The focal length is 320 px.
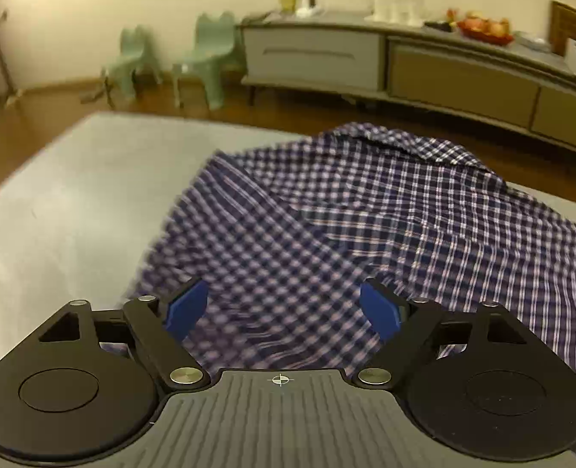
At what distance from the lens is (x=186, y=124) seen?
409 millimetres

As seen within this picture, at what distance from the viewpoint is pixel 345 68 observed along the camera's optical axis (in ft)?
3.50

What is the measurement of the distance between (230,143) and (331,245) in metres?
0.20

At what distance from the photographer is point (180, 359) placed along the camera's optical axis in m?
0.06

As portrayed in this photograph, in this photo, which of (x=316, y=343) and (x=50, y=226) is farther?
(x=50, y=226)

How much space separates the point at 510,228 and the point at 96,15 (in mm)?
2651

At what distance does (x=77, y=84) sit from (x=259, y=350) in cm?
310.6

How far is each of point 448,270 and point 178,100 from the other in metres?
1.73

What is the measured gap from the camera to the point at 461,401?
0.161 feet

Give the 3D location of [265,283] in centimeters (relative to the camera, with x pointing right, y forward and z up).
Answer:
(-1.5, 21.4, -3.4)

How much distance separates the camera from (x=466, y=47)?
2.614ft

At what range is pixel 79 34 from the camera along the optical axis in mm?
1798

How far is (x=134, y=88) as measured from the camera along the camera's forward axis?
178.2 cm

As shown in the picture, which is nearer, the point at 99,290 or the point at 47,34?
the point at 99,290

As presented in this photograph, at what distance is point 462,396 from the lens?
50 millimetres

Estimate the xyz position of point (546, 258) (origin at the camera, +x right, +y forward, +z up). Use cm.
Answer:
(21.3, 19.8, -2.3)

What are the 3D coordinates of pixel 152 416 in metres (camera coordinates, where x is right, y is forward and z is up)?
(-0.025, 0.049, -0.035)

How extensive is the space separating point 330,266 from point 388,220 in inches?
2.33

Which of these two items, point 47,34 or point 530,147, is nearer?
point 530,147

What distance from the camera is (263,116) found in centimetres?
134.7

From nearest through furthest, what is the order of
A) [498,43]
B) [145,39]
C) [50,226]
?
1. [50,226]
2. [498,43]
3. [145,39]

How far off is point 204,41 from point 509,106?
1.48 meters

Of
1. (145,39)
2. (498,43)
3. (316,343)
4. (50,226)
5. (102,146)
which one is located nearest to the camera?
(316,343)
